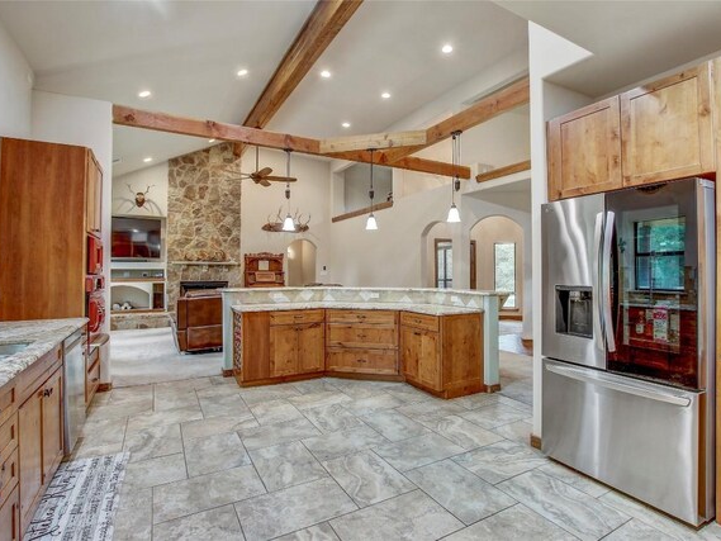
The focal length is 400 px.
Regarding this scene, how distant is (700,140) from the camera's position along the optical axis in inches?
78.4

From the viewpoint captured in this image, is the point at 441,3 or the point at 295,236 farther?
the point at 295,236

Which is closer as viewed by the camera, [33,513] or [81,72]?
[33,513]

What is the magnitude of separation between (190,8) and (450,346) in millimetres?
3926

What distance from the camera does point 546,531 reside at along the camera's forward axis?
1.94 m

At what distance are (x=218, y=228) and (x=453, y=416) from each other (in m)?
8.24

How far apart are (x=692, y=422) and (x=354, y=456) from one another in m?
1.94

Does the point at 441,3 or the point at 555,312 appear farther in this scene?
the point at 441,3

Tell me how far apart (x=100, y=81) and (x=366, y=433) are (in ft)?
15.5

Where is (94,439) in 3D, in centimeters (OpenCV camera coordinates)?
(-201, 128, 311)

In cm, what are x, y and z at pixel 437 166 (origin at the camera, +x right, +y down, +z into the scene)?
(130, -175, 673)

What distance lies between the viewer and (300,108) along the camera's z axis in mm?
7722

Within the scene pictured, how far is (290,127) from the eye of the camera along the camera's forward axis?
878 cm

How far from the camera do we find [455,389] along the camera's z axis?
13.0ft

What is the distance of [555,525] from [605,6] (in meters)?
2.56

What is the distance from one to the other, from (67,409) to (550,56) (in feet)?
12.8

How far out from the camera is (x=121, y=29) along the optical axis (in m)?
3.68

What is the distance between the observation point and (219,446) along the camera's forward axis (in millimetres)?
2947

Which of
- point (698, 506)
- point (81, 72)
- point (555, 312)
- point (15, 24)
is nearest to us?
point (698, 506)

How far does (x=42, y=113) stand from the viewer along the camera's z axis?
13.3 feet

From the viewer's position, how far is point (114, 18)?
11.4 feet

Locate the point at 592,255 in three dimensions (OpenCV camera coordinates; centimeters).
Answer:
(138, -9, 236)

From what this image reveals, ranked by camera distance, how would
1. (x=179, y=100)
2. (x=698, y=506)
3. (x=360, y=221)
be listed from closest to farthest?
(x=698, y=506)
(x=179, y=100)
(x=360, y=221)
